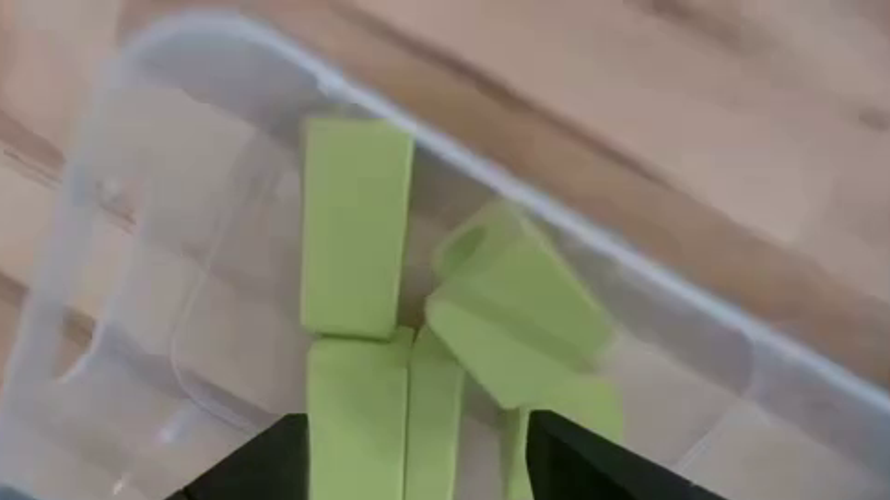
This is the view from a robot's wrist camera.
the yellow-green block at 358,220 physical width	3 centimetres
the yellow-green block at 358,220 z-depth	17 centimetres
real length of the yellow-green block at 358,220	6 centimetres
